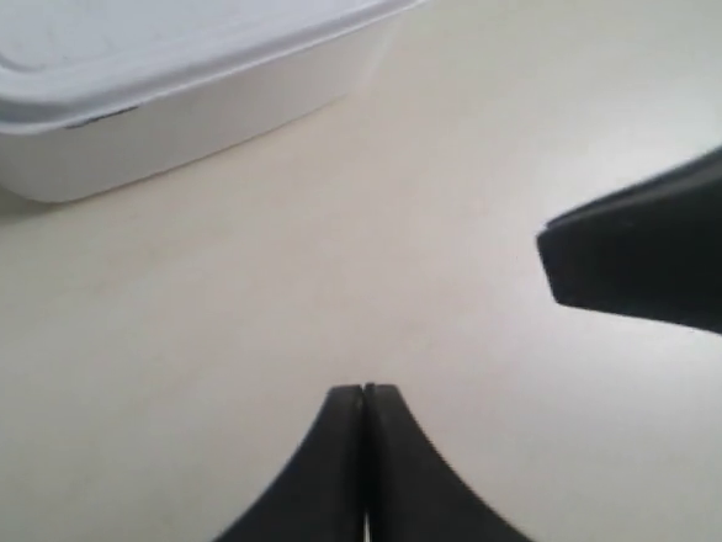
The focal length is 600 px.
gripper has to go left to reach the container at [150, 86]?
yes
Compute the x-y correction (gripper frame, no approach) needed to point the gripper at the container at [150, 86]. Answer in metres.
Go 0.066 metres to the left and 0.058 metres up.
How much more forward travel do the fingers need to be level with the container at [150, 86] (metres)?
0.098 metres more.
